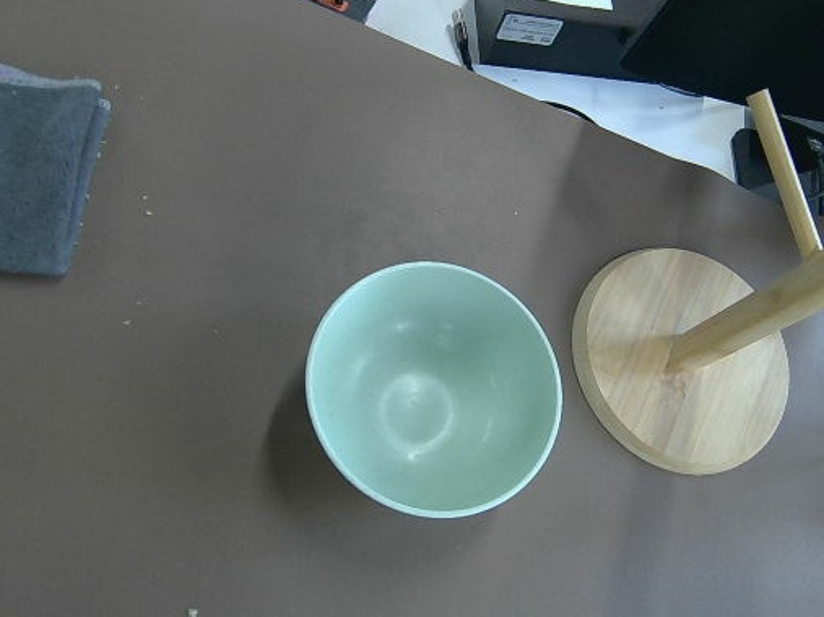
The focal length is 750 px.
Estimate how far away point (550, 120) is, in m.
0.530
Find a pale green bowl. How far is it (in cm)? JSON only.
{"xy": [431, 379], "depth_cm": 42.9}
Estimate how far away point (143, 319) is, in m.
0.413
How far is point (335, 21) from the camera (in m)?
0.514
